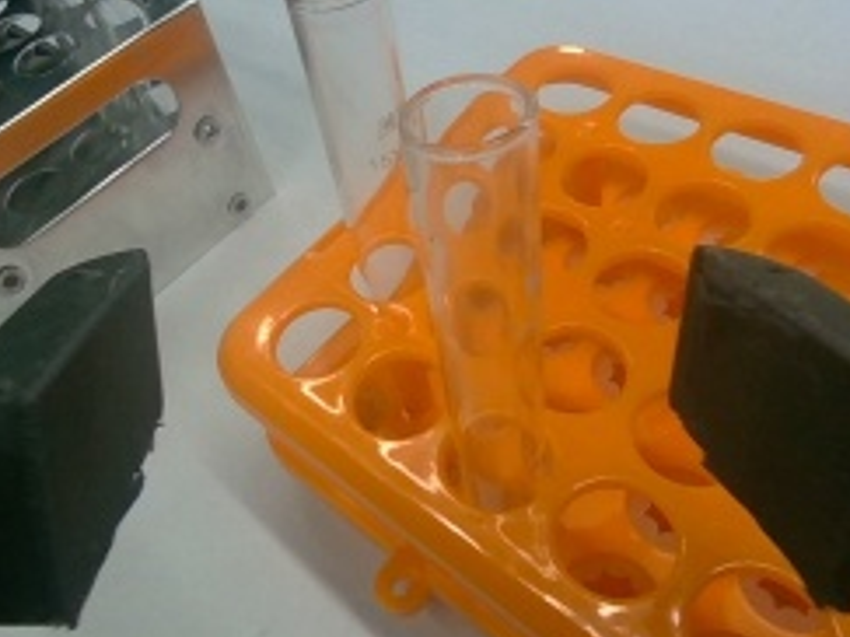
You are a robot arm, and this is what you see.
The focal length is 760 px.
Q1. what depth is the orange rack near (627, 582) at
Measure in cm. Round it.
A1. 11 cm.

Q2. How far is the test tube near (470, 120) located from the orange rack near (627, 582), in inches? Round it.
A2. 3 in.

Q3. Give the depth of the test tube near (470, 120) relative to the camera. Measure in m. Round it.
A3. 0.09 m.

